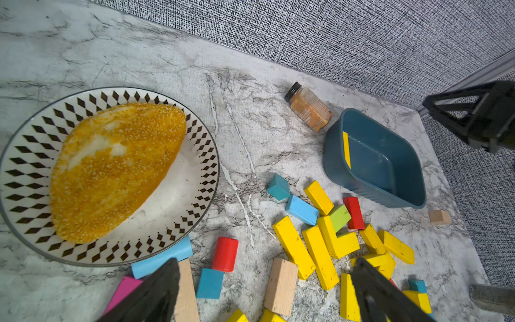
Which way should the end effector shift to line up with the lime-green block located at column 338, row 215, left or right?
Right

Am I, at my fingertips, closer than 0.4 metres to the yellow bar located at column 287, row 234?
Yes

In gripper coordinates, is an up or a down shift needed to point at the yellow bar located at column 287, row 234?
Down

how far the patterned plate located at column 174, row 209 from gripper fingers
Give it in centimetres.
Approximately 18.3 centimetres

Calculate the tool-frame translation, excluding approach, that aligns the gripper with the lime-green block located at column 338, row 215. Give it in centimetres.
14.2 centimetres right, then 14.4 centimetres down

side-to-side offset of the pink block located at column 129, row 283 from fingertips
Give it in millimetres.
143 millimetres left

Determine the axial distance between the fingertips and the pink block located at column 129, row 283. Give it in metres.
Approximately 0.055 metres

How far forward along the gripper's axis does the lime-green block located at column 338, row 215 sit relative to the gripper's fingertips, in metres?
Approximately 0.198 metres

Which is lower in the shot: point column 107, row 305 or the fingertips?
Point column 107, row 305

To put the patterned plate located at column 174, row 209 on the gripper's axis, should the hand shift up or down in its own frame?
Down

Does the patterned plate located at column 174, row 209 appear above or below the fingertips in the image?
Above

